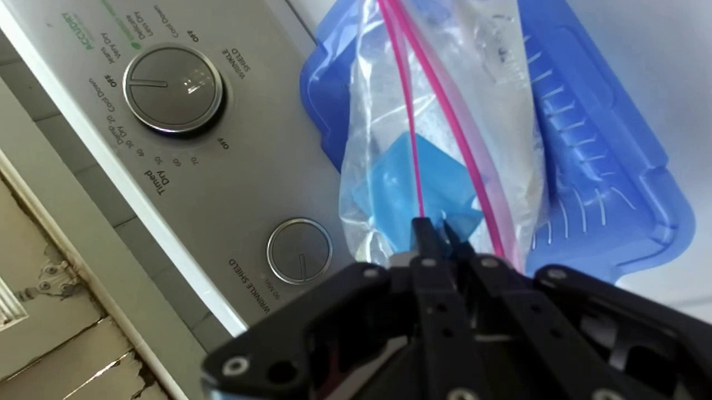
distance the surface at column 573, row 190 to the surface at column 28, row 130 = 57.3 cm
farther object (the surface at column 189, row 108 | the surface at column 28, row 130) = the surface at column 28, row 130
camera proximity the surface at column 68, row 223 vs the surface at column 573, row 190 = the surface at column 573, row 190
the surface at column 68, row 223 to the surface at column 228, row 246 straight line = 27.1 cm
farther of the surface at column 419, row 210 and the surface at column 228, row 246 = the surface at column 228, row 246
